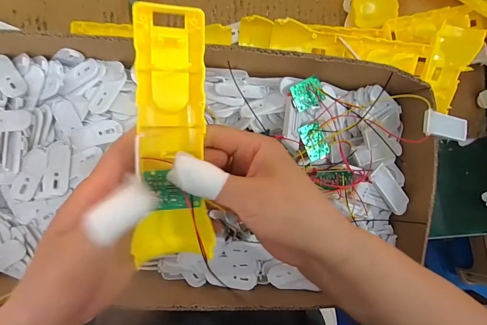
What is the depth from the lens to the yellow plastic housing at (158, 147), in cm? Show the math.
Edge pixels: (171, 5), (171, 255)
Physical size across the view ≈ 16.4 cm
Size in pixels = 255 - 5 = 250 px
Focal length ≈ 310 px
Depth = focal length · physical size / size in pixels = 310 · 16.4 / 250 = 20.3 cm
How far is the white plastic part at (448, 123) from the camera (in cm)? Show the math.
Edge pixels: (423, 121), (467, 129)
Physical size across the view ≈ 4.1 cm
Size in pixels = √((467 - 423)² + (129 - 121)²) = 45 px
Depth = focal length · physical size / size in pixels = 310 · 4.1 / 45 = 28.2 cm
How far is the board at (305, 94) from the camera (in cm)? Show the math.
Edge pixels: (292, 98), (321, 87)
Physical size across the view ≈ 3.1 cm
Size in pixels = √((321 - 292)² + (98 - 87)²) = 31 px
Depth = focal length · physical size / size in pixels = 310 · 3.1 / 31 = 31.0 cm
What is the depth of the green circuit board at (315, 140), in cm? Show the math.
Edge pixels: (307, 123), (321, 159)
Physical size across the view ≈ 3.7 cm
Size in pixels = √((321 - 307)² + (159 - 123)²) = 39 px
Depth = focal length · physical size / size in pixels = 310 · 3.7 / 39 = 29.4 cm
